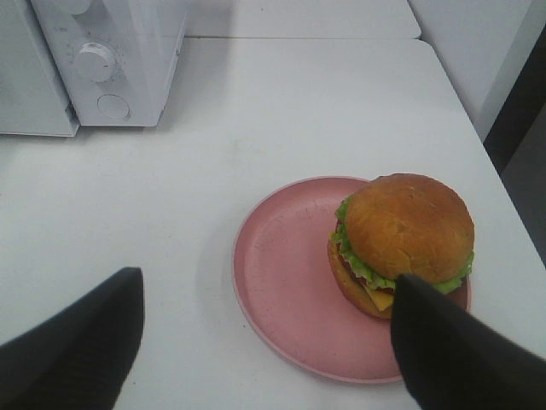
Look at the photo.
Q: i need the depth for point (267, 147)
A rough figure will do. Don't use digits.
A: fifty-one centimetres
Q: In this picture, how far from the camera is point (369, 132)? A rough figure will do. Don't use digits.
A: fifty-three centimetres
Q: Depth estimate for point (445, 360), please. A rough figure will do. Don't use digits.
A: ten centimetres
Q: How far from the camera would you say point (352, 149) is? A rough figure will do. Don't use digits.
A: fifty-one centimetres
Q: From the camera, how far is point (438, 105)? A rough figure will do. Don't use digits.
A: fifty-seven centimetres
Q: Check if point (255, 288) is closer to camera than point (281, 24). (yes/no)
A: yes
